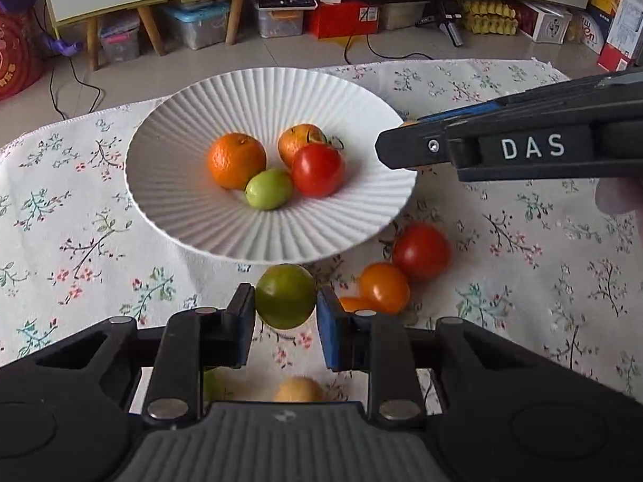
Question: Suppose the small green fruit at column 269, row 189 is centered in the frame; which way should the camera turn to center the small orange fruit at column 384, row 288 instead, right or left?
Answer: right

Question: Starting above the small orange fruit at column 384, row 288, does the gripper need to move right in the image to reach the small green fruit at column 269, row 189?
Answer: no

